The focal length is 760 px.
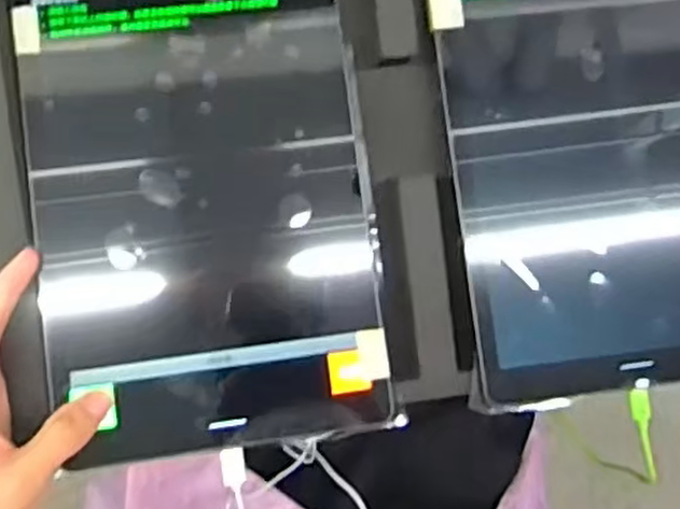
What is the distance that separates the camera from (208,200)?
0.384 meters

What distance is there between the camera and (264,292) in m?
0.387

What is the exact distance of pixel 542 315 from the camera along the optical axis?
0.406 meters

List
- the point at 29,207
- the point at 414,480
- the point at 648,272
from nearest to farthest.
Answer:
the point at 29,207
the point at 648,272
the point at 414,480

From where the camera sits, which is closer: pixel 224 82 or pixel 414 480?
pixel 224 82

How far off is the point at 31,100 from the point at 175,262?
0.357 feet

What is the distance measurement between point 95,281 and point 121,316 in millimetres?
22

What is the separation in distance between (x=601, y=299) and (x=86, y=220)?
0.895 feet

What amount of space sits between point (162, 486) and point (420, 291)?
0.309 metres

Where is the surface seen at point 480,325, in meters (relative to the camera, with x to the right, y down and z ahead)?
(0.072, 0.036, 0.401)

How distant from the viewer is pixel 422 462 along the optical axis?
1.851 ft

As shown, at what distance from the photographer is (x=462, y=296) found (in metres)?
0.401

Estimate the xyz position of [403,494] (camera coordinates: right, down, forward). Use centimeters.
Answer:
(4.4, 17.0, 55.1)

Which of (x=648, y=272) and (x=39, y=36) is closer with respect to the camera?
(x=39, y=36)

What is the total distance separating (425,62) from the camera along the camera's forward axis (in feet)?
1.334

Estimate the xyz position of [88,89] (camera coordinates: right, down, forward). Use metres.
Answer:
(-0.128, -0.084, 0.379)

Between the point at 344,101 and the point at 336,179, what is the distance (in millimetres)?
42

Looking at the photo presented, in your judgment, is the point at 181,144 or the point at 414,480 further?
the point at 414,480

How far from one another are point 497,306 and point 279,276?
0.378 feet

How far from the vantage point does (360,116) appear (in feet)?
1.321

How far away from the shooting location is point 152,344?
381 mm

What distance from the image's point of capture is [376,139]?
16.02 inches

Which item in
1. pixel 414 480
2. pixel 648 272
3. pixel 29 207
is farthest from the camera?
pixel 414 480
